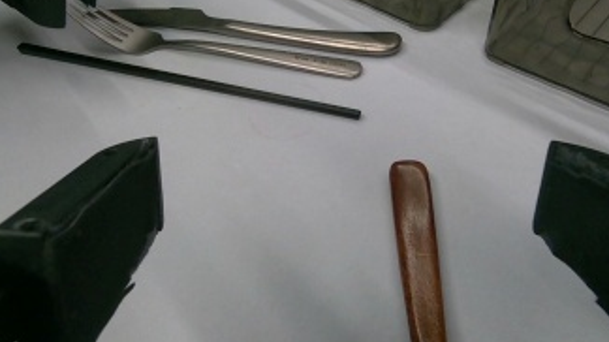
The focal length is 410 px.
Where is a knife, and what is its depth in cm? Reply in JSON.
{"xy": [354, 42], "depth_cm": 23.0}
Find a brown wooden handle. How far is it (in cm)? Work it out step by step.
Pixel: (416, 230)
Endpoints: (398, 257), (437, 252)
Span in the image = √((437 − 398)² + (257 − 252)²) = 39 px
True span ≈ 1.4 cm
Distance = focal length × true span / span in the image = 410 × 1.4 / 39 = 14.7 cm
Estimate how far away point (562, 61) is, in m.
0.18
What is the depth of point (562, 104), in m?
0.19
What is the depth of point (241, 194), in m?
0.18
